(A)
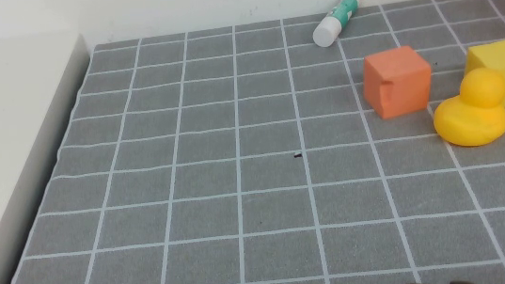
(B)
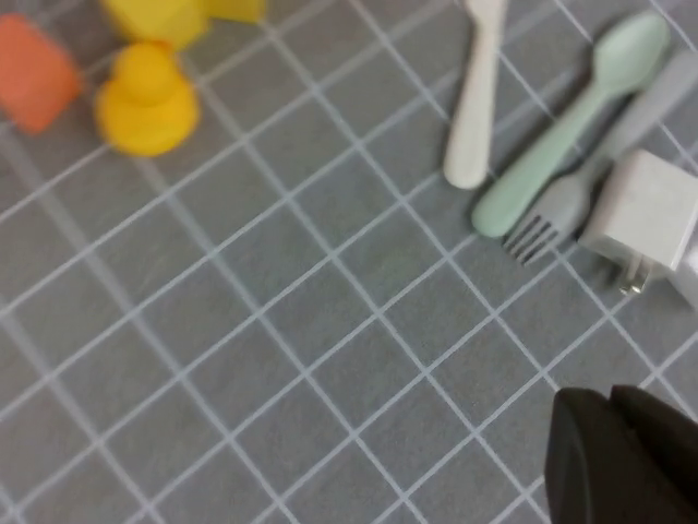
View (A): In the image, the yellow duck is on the right.
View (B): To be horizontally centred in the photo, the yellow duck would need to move right.
